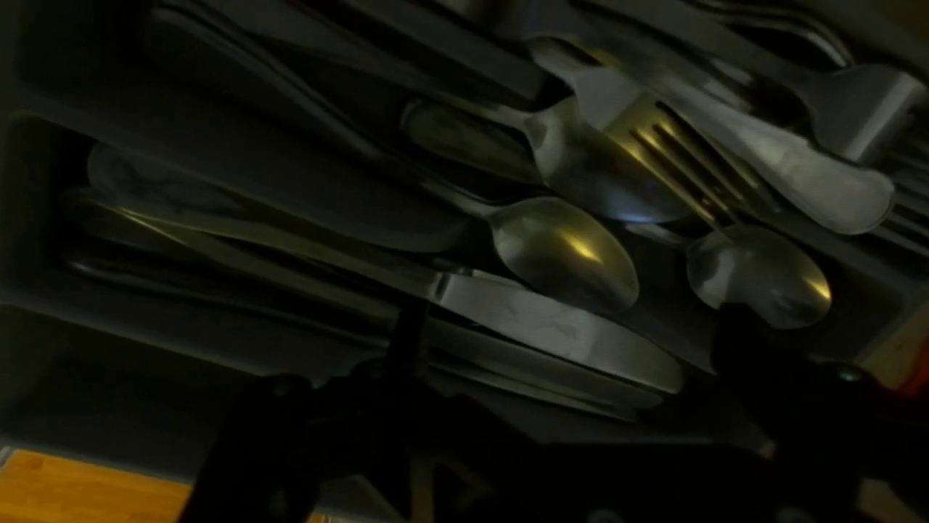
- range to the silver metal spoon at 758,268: 0.215 m
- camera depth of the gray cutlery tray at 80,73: 0.150 m
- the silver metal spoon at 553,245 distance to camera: 0.204 m
